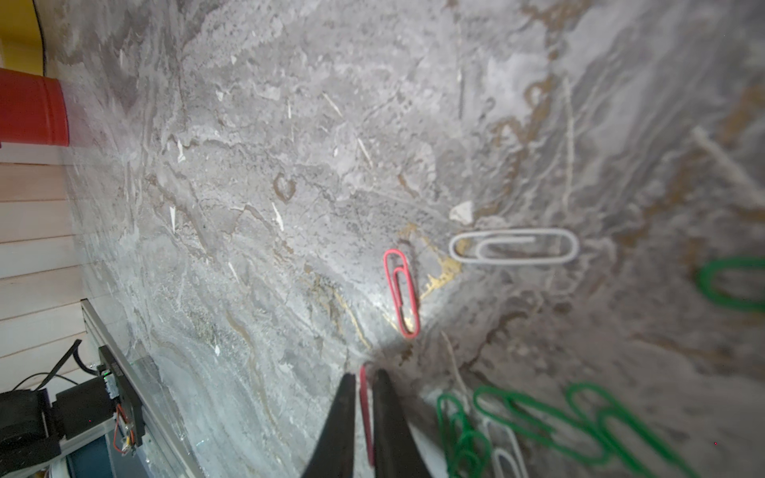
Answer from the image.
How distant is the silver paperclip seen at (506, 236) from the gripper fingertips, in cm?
6.7 cm

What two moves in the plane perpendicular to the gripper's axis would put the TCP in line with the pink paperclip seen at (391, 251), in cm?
right by 0.7 cm, up by 4.4 cm

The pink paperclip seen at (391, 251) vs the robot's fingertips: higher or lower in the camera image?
higher

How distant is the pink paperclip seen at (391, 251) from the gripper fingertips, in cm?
4.7 cm

